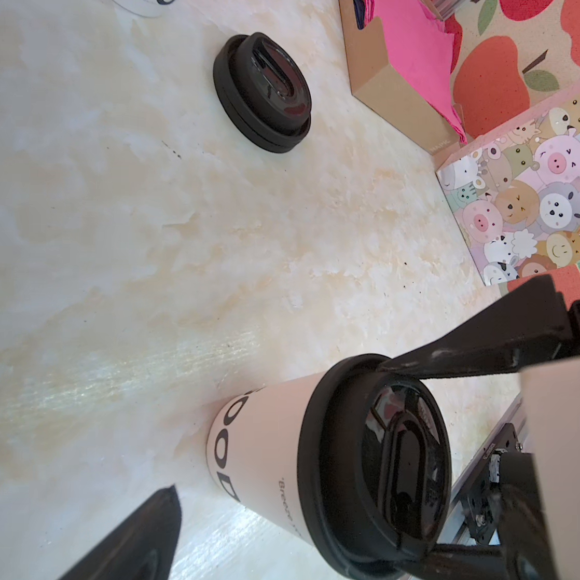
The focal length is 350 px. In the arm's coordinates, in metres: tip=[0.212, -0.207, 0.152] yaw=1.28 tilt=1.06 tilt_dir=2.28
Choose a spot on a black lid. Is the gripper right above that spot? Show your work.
Black lid: pixel (373, 472)
Where the gripper would land: (148, 476)
Offset right in the picture ~ 0.040 m
Offset up in the picture ~ 0.005 m
Picture right, in the arm's axes = (cos(yaw), sin(yaw)) = (cos(1.28), sin(1.28)) = (0.287, 0.958)
Picture up, in the arm's axes = (-sin(yaw), cos(yaw)) = (-0.958, 0.287)
Move = offset right * picture right + offset up * picture up = 0.040 * (0.287, 0.958) + 0.005 * (-0.958, 0.287) = (0.007, 0.040) m
Goal = tip + move = (0.212, -0.207) + (0.007, 0.040) = (0.219, -0.167) m
Length of the move = sqrt(0.007**2 + 0.040**2) = 0.041 m
Lined up (within 0.02 m)? 0.041 >= 0.02, so no
